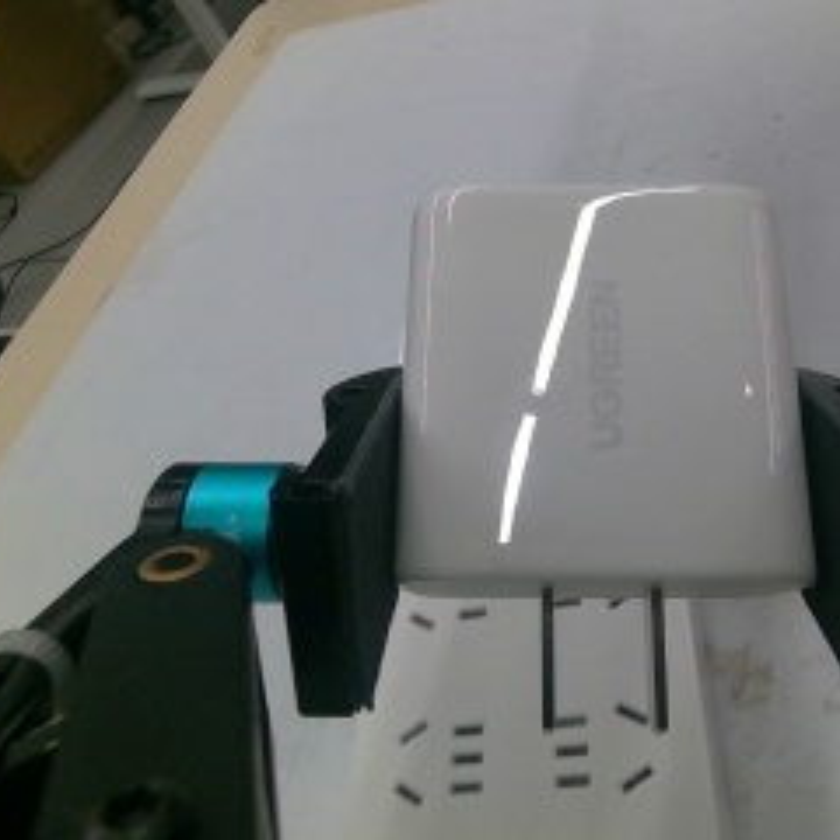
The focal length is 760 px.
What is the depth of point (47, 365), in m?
0.391
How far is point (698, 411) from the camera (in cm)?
9.4
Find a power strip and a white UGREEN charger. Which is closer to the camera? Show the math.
Power strip: at (467, 771), depth ≈ 17.5 cm
White UGREEN charger: at (603, 439), depth ≈ 9.4 cm
Depths: 9.4 < 17.5
Answer: white UGREEN charger
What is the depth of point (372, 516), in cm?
8.4
